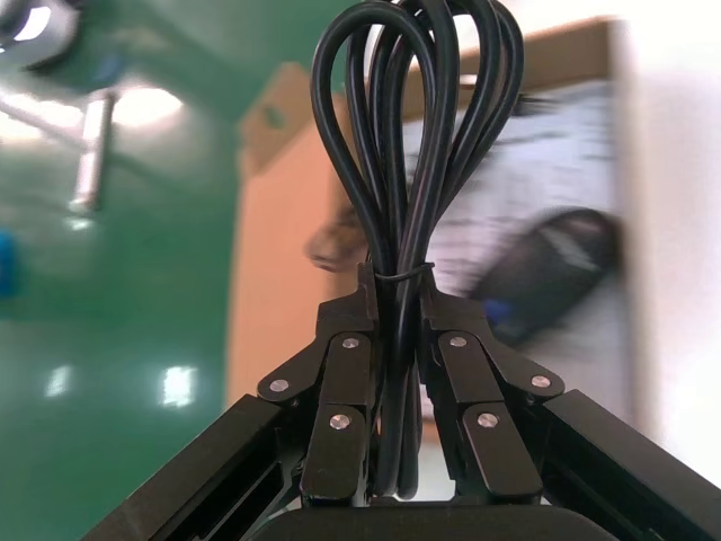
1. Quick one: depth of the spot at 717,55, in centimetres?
Roughly 29.7 centimetres.
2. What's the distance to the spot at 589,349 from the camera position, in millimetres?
Roughly 303 millimetres.
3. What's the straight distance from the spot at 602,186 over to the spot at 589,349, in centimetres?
Roughly 10.6 centimetres.
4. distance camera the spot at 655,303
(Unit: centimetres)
Roughly 28.9 centimetres.
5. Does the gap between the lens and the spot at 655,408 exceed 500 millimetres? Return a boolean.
False
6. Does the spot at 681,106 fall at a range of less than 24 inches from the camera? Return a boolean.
True
